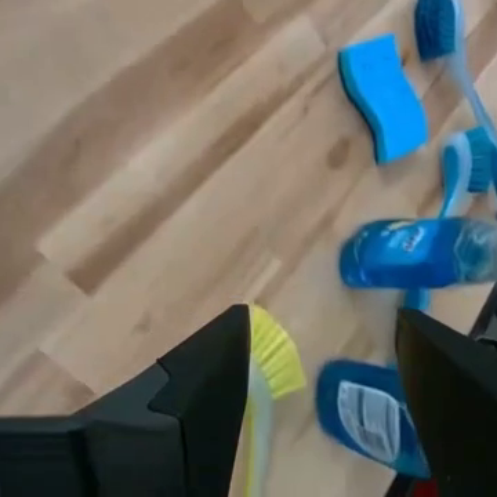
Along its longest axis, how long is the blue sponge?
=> That's around 10.5 centimeters.
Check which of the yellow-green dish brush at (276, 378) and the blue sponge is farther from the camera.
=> The blue sponge sits farther back.
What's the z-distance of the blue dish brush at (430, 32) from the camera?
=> Looks like 44.1 centimeters.
